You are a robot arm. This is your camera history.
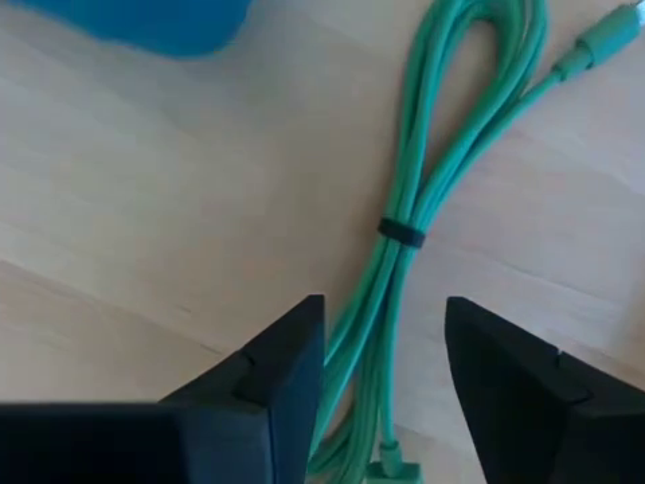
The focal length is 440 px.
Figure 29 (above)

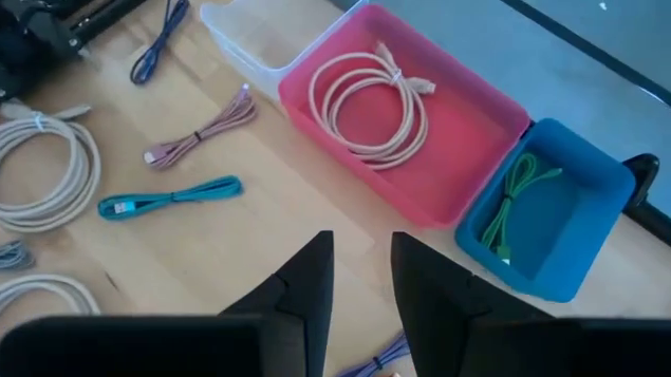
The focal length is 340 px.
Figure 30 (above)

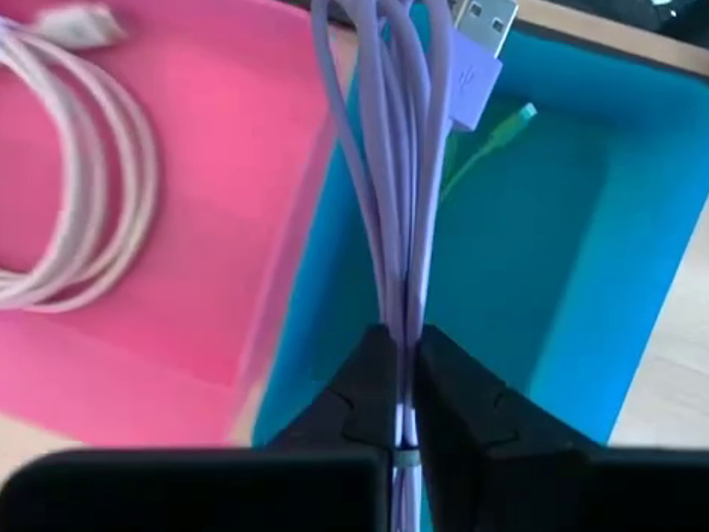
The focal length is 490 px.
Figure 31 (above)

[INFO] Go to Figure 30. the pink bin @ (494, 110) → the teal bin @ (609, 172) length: 15.2 cm
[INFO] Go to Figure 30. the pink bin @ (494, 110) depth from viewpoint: 44.0 cm
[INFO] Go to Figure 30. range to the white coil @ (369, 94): 47.7 cm
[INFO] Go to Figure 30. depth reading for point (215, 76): 47.6 cm
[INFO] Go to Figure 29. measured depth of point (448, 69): 11.8 cm
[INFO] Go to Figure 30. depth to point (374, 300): 40.0 cm
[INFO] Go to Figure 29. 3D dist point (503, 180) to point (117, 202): 10.9 cm
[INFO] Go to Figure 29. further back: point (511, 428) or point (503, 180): Point (503, 180)
